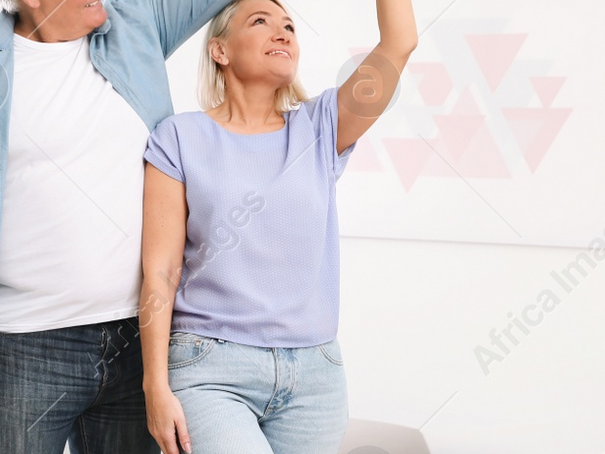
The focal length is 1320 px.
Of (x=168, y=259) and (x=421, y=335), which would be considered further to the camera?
(x=421, y=335)

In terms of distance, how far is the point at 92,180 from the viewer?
2221 millimetres

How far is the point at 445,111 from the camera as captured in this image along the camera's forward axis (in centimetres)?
493

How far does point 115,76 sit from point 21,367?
1.74ft

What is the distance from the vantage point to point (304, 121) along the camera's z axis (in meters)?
2.21

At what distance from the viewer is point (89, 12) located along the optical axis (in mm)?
2264

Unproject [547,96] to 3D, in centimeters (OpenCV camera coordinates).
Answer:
(86, -46, 479)

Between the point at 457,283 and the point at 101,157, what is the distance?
2.87m

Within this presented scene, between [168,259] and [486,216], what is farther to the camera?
[486,216]

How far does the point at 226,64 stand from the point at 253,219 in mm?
310

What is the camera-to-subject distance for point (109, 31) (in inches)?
91.7

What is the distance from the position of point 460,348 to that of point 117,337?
285 cm

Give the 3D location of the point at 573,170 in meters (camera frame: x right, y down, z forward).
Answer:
(0.94, -0.20, 4.75)

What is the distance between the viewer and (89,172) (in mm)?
2221

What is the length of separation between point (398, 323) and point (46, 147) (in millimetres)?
2972

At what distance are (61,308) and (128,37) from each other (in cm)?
50

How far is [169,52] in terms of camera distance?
2490 mm

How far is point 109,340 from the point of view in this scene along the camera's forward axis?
2.24 meters

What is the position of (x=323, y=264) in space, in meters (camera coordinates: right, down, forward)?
(0.03, 0.06, 2.15)

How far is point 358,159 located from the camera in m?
5.08
